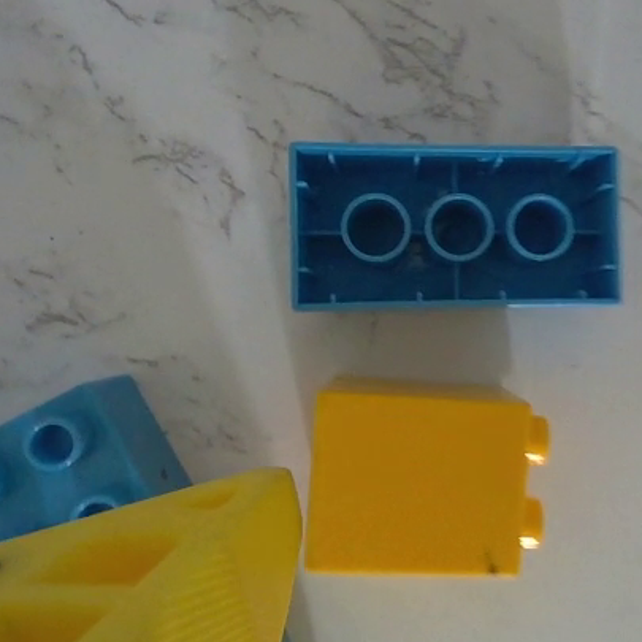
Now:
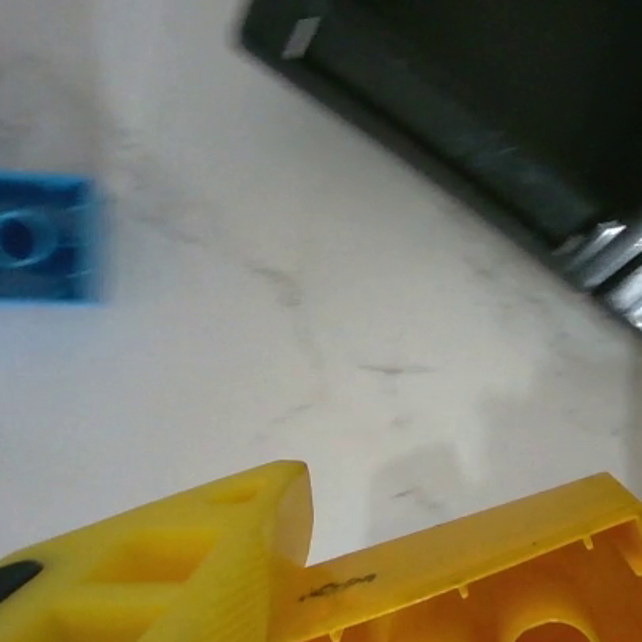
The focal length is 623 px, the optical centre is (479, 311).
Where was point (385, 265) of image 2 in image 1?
out of view
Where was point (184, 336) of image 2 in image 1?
out of view
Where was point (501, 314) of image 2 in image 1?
out of view
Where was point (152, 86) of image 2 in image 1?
[616, 38]
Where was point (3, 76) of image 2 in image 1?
[469, 41]
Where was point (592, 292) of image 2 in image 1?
out of view
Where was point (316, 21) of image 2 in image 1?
out of view
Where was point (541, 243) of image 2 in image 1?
out of view
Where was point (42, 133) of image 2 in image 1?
[508, 104]
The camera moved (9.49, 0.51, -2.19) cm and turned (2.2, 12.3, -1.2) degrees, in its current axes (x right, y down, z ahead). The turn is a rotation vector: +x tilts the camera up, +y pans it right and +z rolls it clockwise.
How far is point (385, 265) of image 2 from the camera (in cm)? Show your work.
In image 1: out of view, so can't triangulate
Depth ≈ 19.7 cm
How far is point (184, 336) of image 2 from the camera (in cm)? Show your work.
In image 1: out of view, so can't triangulate
Depth ≈ 17.6 cm
